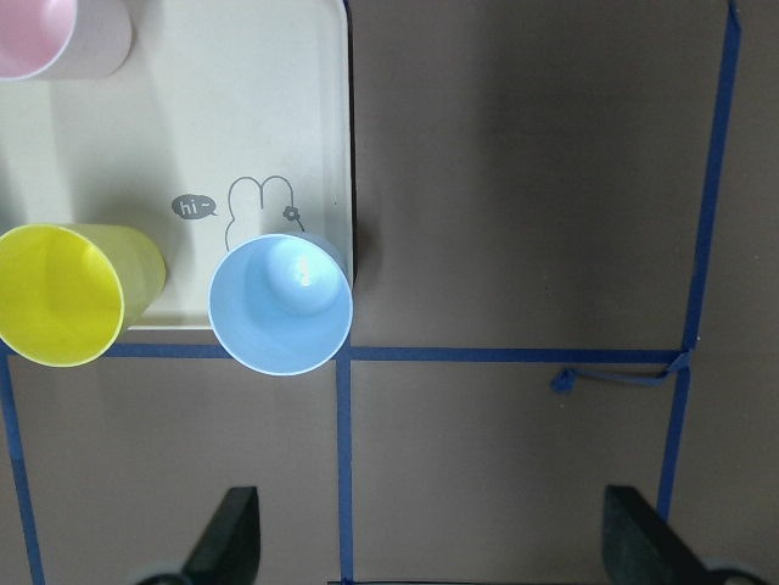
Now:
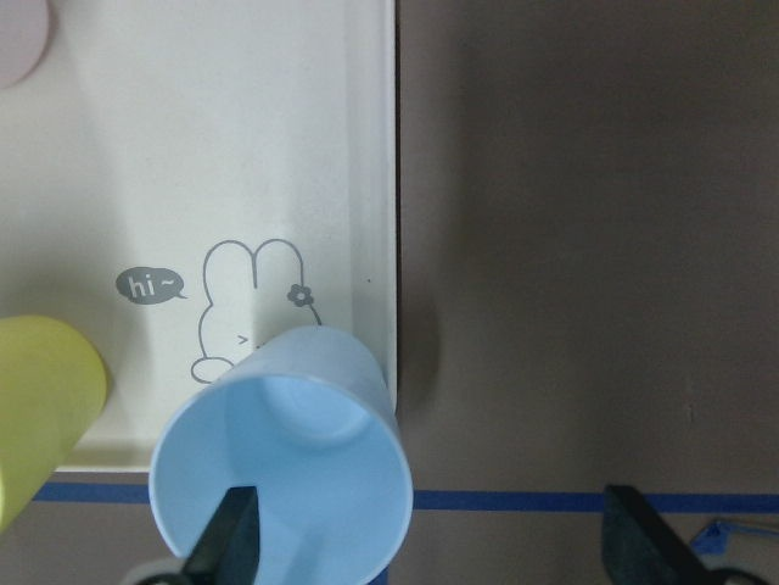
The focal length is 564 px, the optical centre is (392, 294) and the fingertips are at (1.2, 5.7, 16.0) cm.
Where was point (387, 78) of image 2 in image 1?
[344, 71]
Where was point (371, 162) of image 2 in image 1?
[336, 126]
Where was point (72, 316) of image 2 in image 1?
[144, 227]
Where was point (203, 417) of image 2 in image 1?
[233, 272]
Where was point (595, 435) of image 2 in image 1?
[486, 309]
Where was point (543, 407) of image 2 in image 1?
[450, 291]
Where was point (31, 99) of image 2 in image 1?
[118, 84]
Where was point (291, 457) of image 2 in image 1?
[285, 317]
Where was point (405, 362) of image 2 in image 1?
[359, 258]
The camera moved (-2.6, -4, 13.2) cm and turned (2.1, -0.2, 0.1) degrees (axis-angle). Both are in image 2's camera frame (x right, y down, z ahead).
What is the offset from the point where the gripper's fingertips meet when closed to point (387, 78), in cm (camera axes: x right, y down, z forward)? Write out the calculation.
In image 1: (344, 71)
Lens distortion: small
Corrected for the turn = (344, 71) rotated by (-2.1, 0.2, -0.1) degrees = (346, 95)
Parallax in x = 346 - 387 = -41 px
Pixels from centre = 346 - 392 = -46 px
Depth = (focal length * move right - pixels from centre * move ahead) / parallax = (564 * (-2.6) - (-46) * 13.2) / (-41) = (-1466.4 - (-607.2)) / (-41) = -859.2 / (-41) = 21.0 cm
Right of the camera = (x - centre x) * depth / focal length = (387 - 392) * 21.0 / 564 = -0.2 cm
Down from the camera = (y - centre y) * depth / focal length = (78 - 294) * 21.0 / 564 = -8.0 cm
From the fingertips = (right, down, depth) - fingertips = (-0.2, -8.0, 21.0) - (1.2, 5.7, 16.0) = (-1.4, -13.7, 5.0) cm
Between the fingers? no
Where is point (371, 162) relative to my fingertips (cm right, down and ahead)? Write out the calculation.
In image 1: (336, 126)
Lens distortion: small
Corrected for the turn = (336, 126) rotated by (-2.1, 0.2, -0.1) degrees = (338, 148)
Parallax in x = 338 - 371 = -33 px
Pixels from centre = 338 - 392 = -54 px
Depth = (focal length * move right - pixels from centre * move ahead) / parallax = (564 * (-2.6) - (-54) * 13.2) / (-33) = (-1466.4 - (-712.8)) / (-33) = -753.6 / (-33) = 22.8 cm
Right of the camera = (x - centre x) * depth / focal length = (371 - 392) * 22.8 / 564 = -0.8 cm
Down from the camera = (y - centre y) * depth / focal length = (162 - 294) * 22.8 / 564 = -5.3 cm
From the fingertips = (right, down, depth) - fingertips = (-0.8, -5.3, 22.8) - (1.2, 5.7, 16.0) = (-2.0, -11.0, 6.8) cm
Between the fingers? no
